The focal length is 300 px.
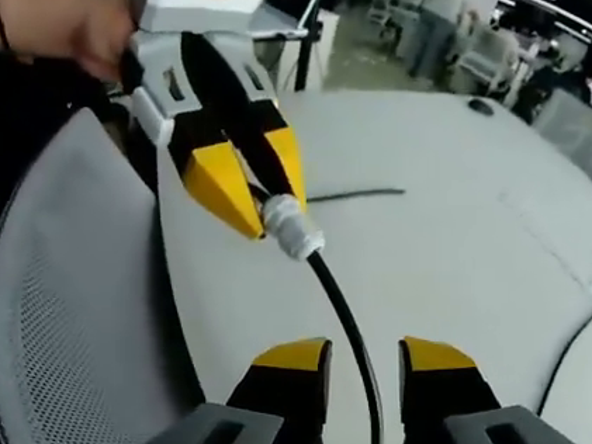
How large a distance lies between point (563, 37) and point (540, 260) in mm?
5176

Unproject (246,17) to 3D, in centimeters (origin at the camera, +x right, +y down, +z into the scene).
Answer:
(-3.8, -12.8, 15.7)

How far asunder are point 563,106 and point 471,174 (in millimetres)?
744

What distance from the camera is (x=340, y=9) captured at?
4.297m

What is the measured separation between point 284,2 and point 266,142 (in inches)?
26.68

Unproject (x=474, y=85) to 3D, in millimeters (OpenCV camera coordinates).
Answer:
(1859, -1463, 2499)

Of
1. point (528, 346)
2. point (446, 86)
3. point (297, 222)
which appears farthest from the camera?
point (446, 86)

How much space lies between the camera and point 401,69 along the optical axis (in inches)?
133.32

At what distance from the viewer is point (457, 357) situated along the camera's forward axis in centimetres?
7.8

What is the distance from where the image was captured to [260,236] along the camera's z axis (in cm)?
13.3

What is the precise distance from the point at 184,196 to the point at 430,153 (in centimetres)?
47.0

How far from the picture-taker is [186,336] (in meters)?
0.268

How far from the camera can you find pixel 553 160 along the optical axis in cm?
66.8

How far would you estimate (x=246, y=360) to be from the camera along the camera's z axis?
0.261 m

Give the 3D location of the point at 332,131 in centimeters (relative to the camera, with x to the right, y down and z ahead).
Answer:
(6.8, -17.6, 55.7)

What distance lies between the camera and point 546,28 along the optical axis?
76.17 inches

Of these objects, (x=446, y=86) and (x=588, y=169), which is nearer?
(x=588, y=169)

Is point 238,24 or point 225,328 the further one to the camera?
point 225,328

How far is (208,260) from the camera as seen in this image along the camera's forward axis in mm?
332

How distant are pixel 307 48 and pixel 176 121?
0.740 meters

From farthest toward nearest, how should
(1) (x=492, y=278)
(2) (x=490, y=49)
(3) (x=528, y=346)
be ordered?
(2) (x=490, y=49) → (1) (x=492, y=278) → (3) (x=528, y=346)

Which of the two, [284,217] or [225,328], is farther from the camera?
[225,328]

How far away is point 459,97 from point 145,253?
104.9cm
